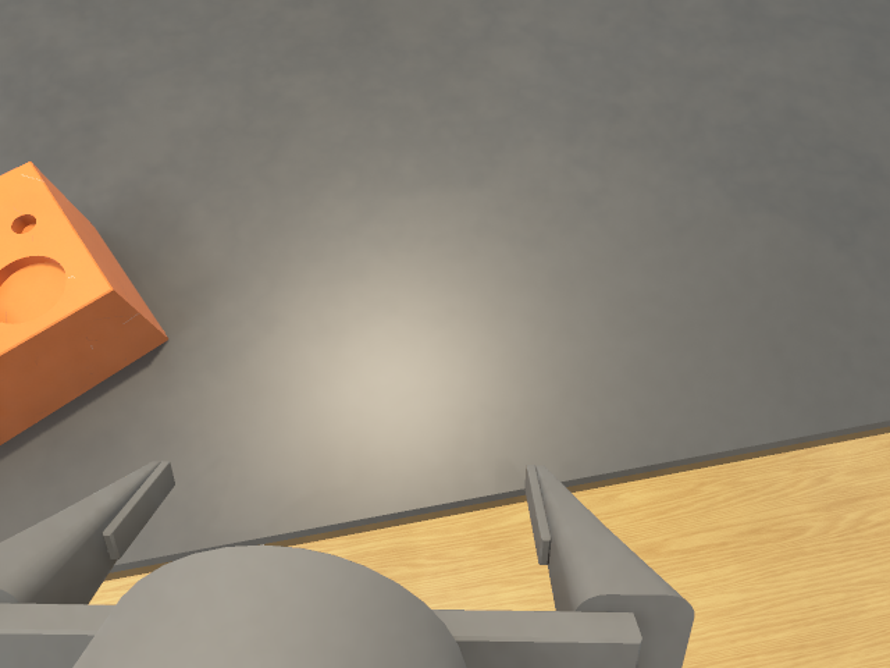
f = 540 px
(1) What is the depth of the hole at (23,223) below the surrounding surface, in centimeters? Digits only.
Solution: 0.5
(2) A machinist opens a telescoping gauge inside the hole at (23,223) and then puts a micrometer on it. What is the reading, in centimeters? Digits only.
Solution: 0.8
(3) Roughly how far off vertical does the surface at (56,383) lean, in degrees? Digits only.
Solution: 0
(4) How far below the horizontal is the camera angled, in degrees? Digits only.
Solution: 66
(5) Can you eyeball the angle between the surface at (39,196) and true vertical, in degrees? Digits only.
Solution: 90
